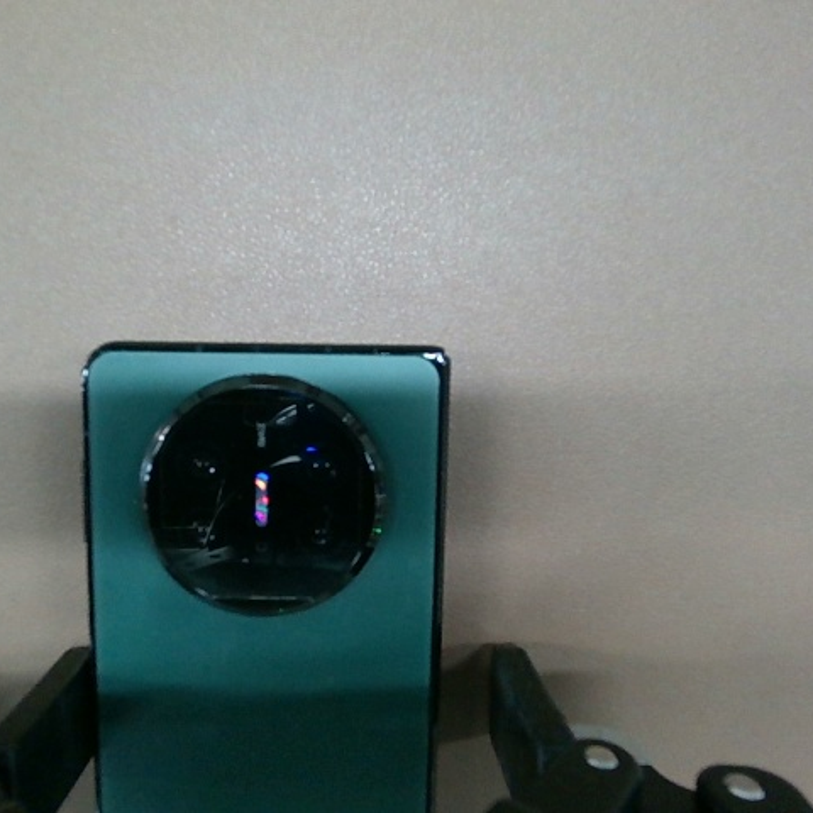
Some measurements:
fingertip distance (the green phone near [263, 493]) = 6.2 centimeters
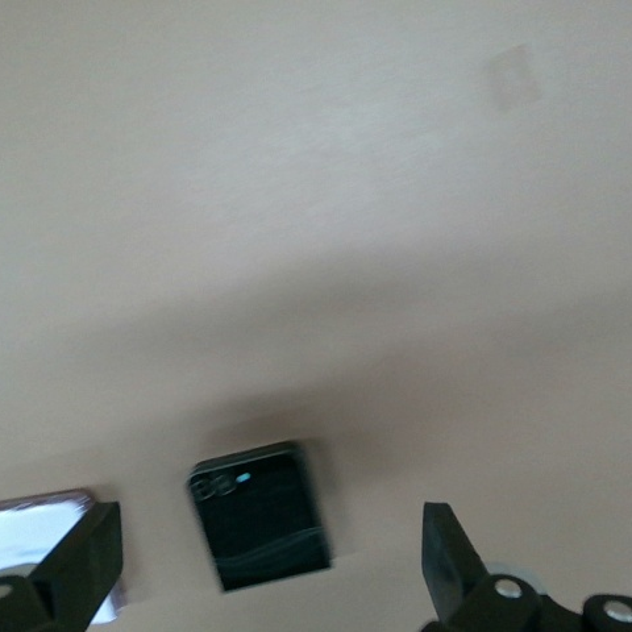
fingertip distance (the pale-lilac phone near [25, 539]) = 22.3 centimeters
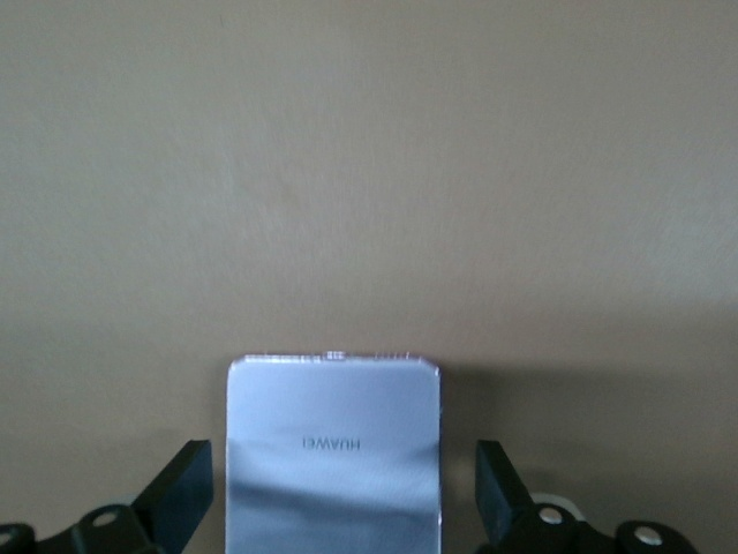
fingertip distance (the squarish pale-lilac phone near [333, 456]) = 1.3 centimeters
